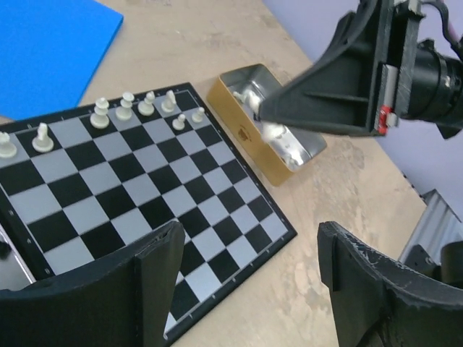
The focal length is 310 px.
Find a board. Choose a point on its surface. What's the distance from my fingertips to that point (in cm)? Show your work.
Where the fingertips would meet: at (254, 229), depth ~ 14.8 cm
Board: at (134, 175), depth ~ 36.4 cm
Forward = object depth - fingertip depth = 36.4 - 14.8 = 21.6 cm
Right of the fingertips ~ -15.2 cm
Down from the fingertips ~ -2.6 cm
Total distance = sqrt(forward**2 + right**2 + down**2) = sqrt(21.6**2 + (-15.2)**2 + (-2.6)**2) = 26.5 cm
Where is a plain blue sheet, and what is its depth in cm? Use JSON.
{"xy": [35, 43], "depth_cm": 38.1}
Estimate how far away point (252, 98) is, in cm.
54.9
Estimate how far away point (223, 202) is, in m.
0.410
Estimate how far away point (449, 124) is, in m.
0.272
